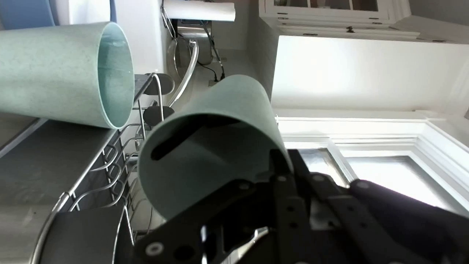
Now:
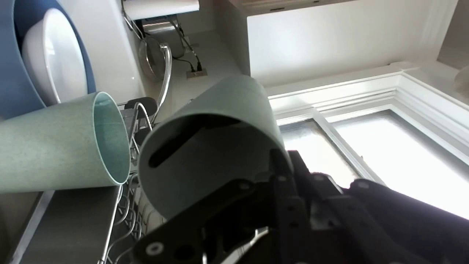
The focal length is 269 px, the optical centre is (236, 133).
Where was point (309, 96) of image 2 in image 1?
[327, 125]
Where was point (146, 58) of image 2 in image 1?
[174, 57]
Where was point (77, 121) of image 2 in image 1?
[82, 38]
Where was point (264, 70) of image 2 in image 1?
[287, 92]
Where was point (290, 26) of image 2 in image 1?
[320, 53]
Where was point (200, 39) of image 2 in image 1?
[229, 55]
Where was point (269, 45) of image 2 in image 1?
[295, 68]
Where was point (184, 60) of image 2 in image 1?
[209, 68]
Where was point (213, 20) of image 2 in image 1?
[246, 40]
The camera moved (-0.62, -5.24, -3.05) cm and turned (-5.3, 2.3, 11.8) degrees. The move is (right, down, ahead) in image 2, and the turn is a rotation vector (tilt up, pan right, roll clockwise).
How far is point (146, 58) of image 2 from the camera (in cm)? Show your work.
Same point in image 1: (174, 57)
Lens distortion: small
Without the rotation = (174, 57) rotated by (5.3, -2.3, -11.8) degrees = (143, 45)
Shift in y = 45 − 58 = -13 px
Pixels from centre = 45 − 133 = -88 px
Depth = (focal length × move down − pixels from centre × move ahead) ÷ shift = (269 × (-5.24) − (-88) × (-3.05)) ÷ (-13) = (-1409.56 − 268.4) ÷ (-13) = -1677.96 ÷ (-13) = 129.1 cm
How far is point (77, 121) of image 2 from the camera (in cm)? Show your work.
Same point in image 1: (82, 38)
Lens distortion: small
Without the rotation = (82, 38) rotated by (5.3, -2.3, -11.8) degrees = (42, 44)
Shift in y = 44 − 121 = -77 px
Pixels from centre = 44 − 133 = -89 px
Depth = (focal length × move down − pixels from centre × move ahead) ÷ shift = (269 × (-5.24) − (-89) × (-3.05)) ÷ (-77) = (-1409.56 − 271.45) ÷ (-77) = -1681.01 ÷ (-77) = 21.8 cm
